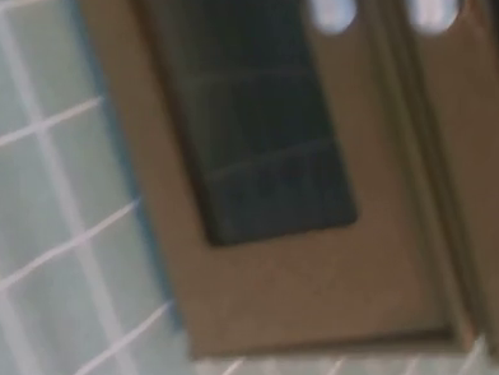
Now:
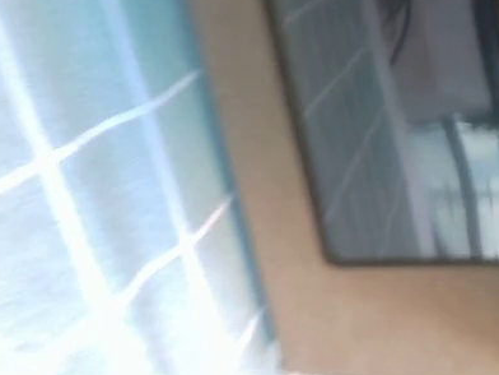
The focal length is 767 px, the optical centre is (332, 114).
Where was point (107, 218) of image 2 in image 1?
[1, 210]
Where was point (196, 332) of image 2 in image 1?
[93, 311]
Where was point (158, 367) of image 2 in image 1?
[52, 335]
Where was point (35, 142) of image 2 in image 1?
out of view
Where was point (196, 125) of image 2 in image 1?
[94, 143]
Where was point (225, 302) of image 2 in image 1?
[126, 291]
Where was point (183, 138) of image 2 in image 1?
[80, 152]
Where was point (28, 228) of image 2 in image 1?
out of view
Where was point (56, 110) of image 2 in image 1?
out of view
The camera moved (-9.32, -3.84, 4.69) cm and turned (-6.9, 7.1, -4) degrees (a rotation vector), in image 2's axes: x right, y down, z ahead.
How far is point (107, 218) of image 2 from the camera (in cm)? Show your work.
Match in image 1: (1, 210)
Lens distortion: small
With the camera's turn undone = (1, 210) rotated by (6.9, -7.1, 4) degrees = (-119, 92)
Shift in x = -119 − 107 = -226 px
Pixels from centre = -119 − 332 = -451 px
Depth = (focal length × move right − pixels from centre × move ahead) / shift = (767 × (-9.32) − (-451) × 4.69) / (-226) = (-7148.44 − (-2115.19)) / (-226) = -5033.25 / (-226) = 22.3 cm
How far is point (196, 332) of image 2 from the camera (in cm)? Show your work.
Match in image 1: (93, 311)
Lens distortion: small
With the camera's turn undone = (93, 311) rotated by (6.9, -7.1, 4) degrees = (-20, 201)
Shift in x = -20 − 196 = -216 px
Pixels from centre = -20 − 332 = -352 px
Depth = (focal length × move right − pixels from centre × move ahead) / shift = (767 × (-9.32) − (-352) × 4.69) / (-216) = (-7148.44 − (-1650.88)) / (-216) = -5497.56 / (-216) = 25.5 cm
